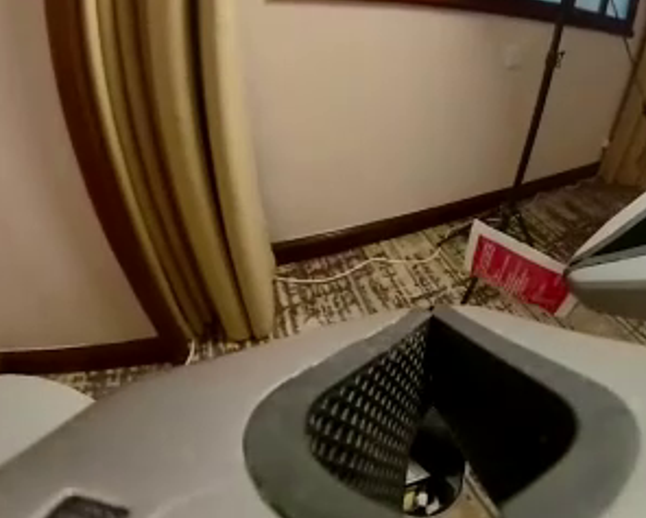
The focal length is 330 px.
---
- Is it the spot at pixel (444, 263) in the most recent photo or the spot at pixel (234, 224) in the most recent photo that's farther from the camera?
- The spot at pixel (444, 263) in the most recent photo.
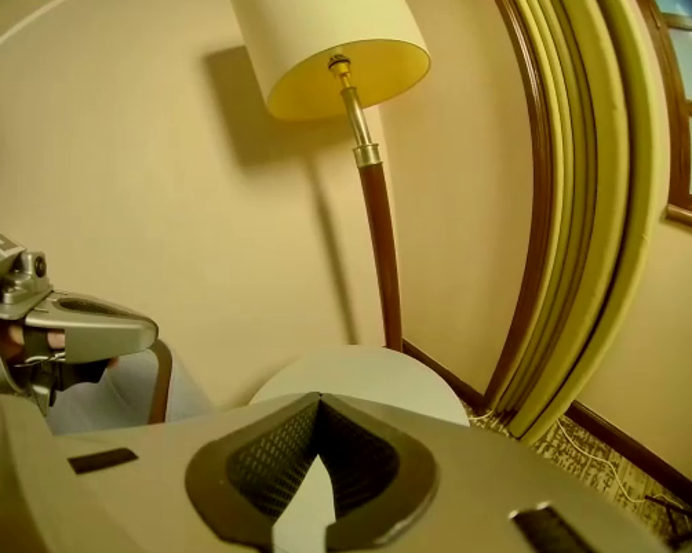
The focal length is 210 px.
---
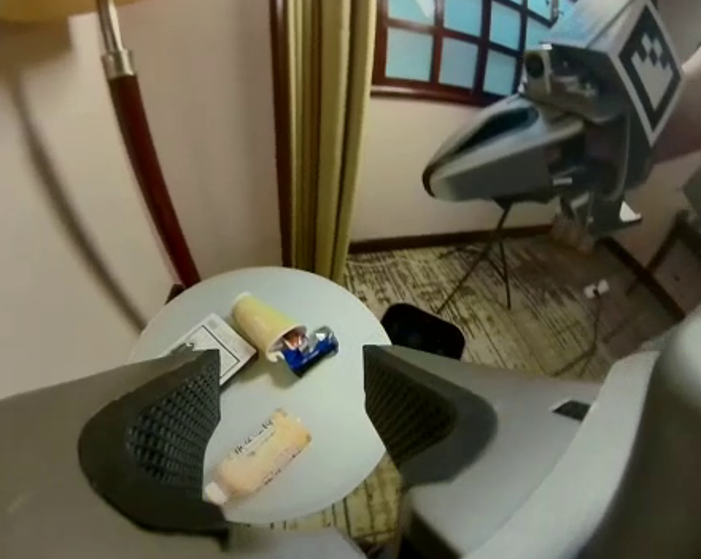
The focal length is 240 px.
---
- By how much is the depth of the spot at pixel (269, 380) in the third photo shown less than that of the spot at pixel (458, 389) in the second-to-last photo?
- 51.5 centimeters.
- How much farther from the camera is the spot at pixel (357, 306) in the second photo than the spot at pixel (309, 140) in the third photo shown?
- 22.7 centimeters.
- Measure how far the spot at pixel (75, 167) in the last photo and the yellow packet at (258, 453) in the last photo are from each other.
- 77.9 centimeters.
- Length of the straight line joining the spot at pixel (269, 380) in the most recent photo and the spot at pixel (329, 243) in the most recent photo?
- 74.1 centimeters.
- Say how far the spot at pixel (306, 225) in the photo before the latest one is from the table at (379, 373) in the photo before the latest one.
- 53.7 centimeters.
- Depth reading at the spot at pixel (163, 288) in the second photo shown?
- 52.7 centimeters.
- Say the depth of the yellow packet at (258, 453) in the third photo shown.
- 30.8 centimeters.
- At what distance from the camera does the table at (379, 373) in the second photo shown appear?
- 48.7 centimeters.
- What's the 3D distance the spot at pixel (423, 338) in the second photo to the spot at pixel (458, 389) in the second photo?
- 31.2 centimeters.
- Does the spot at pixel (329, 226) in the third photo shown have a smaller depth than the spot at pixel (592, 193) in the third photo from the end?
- Yes.
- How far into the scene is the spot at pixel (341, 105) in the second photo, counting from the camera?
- 55.0 centimeters.
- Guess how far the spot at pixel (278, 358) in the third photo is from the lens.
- 41.9 centimeters.
